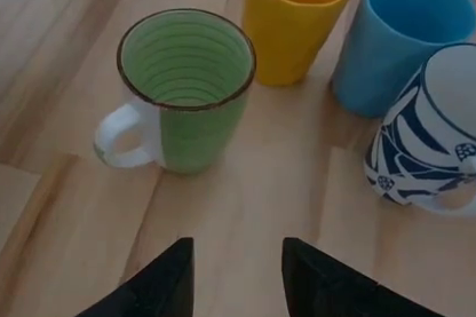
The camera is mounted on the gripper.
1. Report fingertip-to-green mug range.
20.5 centimetres
